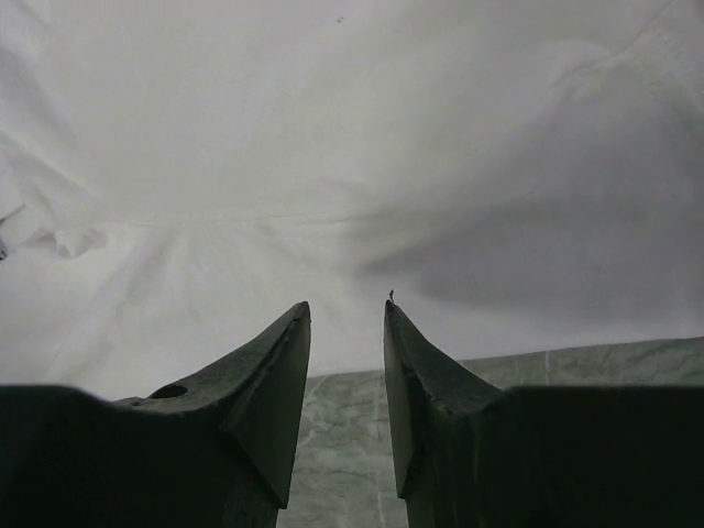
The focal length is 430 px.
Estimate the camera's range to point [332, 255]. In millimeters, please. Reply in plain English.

Looking through the camera, point [332, 255] is about 179 mm away.

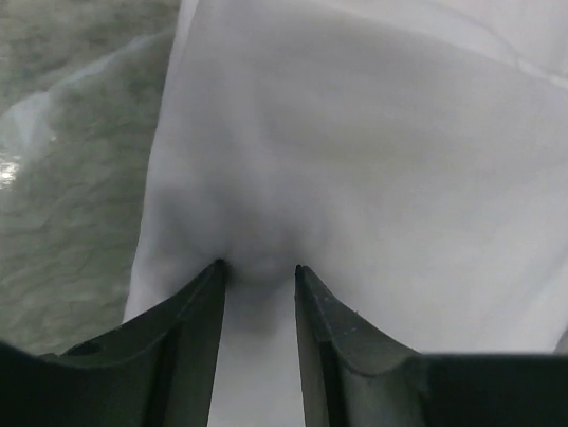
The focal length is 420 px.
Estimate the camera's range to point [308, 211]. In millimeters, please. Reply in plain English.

Looking through the camera, point [308, 211] is about 146 mm away.

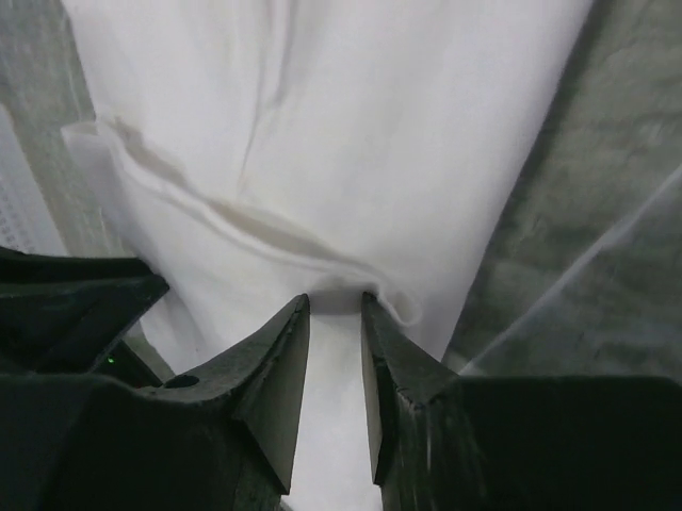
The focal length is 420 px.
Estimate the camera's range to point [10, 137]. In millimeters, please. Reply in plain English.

Looking through the camera, point [10, 137] is about 468 mm away.

